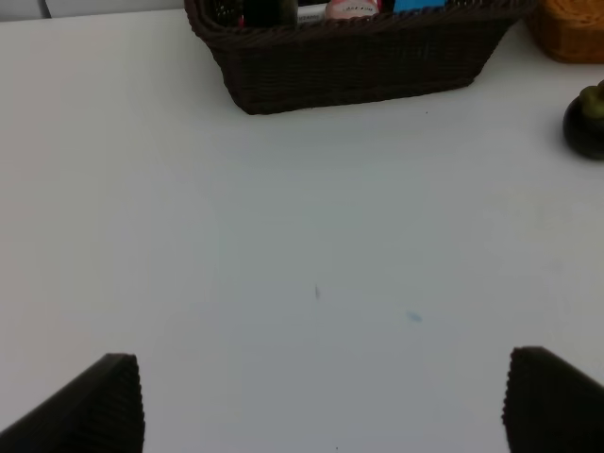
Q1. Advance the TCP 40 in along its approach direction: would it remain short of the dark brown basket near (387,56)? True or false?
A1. false

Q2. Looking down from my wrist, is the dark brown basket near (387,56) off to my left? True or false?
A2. false

